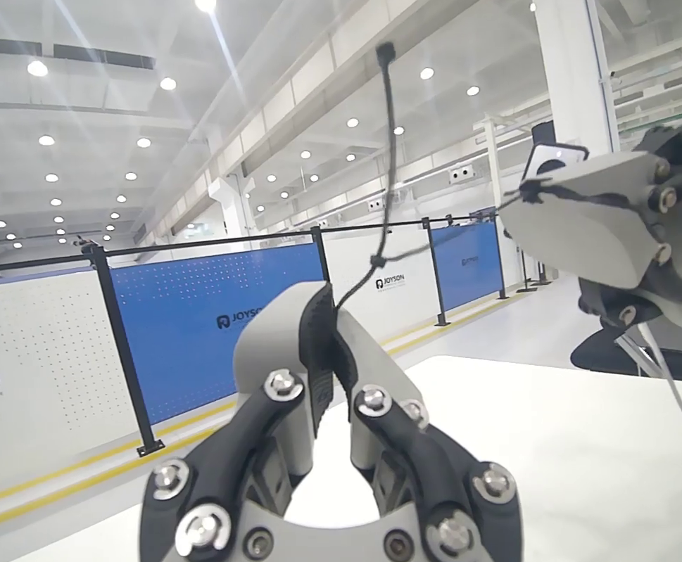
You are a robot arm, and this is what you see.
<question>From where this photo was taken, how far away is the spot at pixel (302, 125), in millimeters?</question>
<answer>~5473 mm</answer>
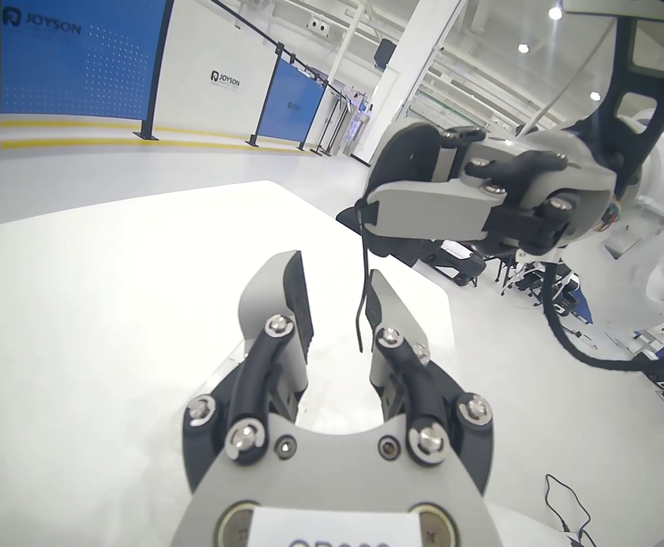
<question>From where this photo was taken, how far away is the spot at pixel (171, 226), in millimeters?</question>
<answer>~360 mm</answer>
